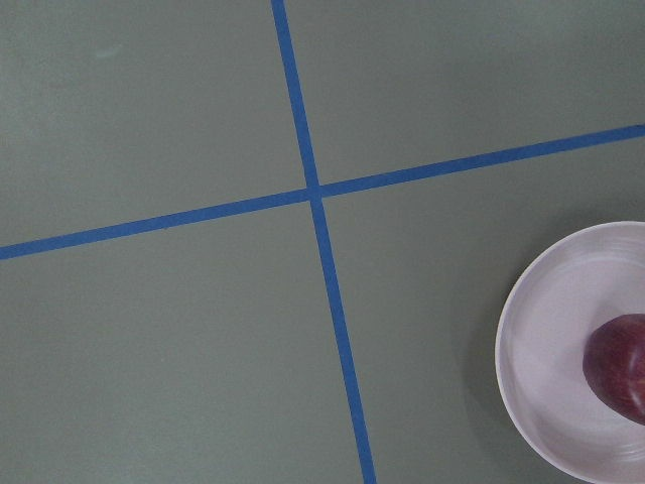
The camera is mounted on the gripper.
1. Is the separation between pixel column 39, row 375 and the camera under 25 cm? Answer yes or no.
no
2. The apple at column 620, row 366 and the plate at column 544, row 353: which of them is farther from the lens? Reply in plain English.
the plate
3. Camera distance of pixel column 242, row 431? Reply in plain English.
The depth is 37.9 cm.
